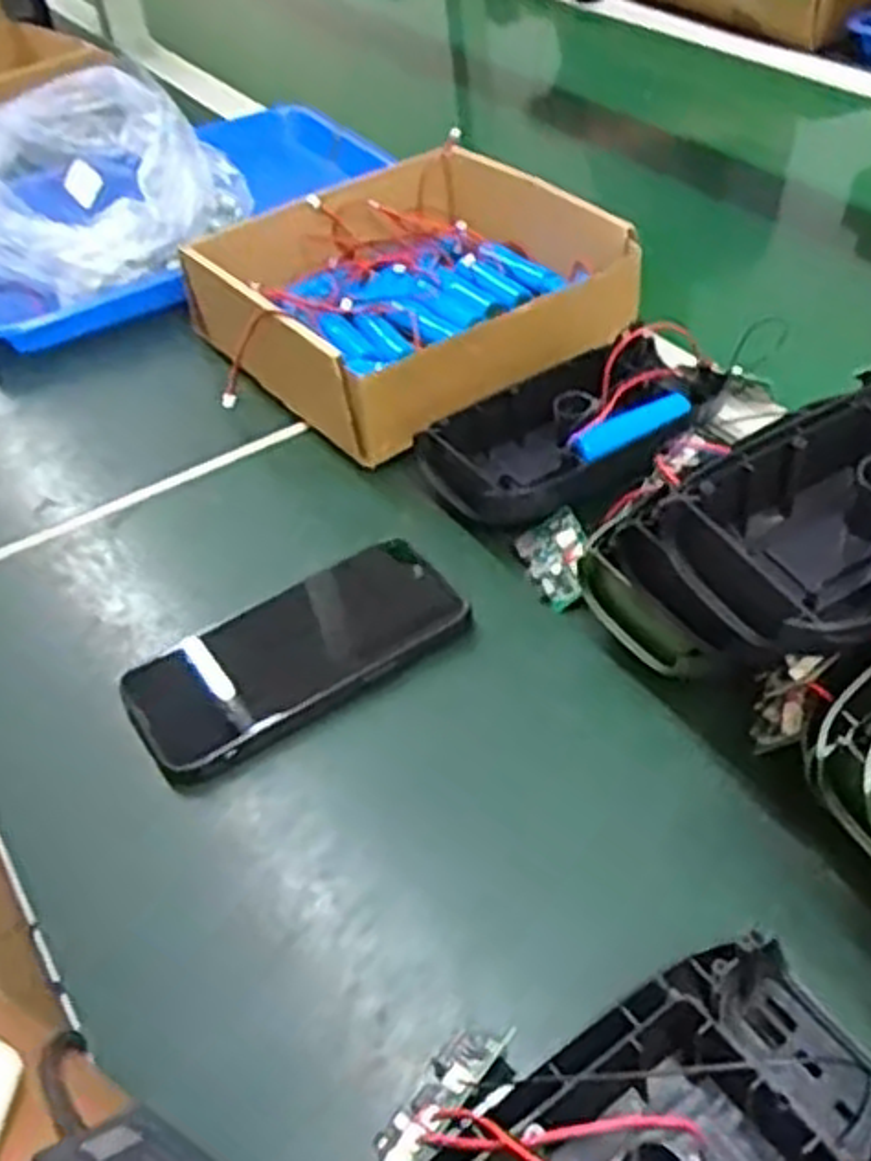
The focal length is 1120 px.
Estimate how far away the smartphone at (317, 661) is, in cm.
50.5
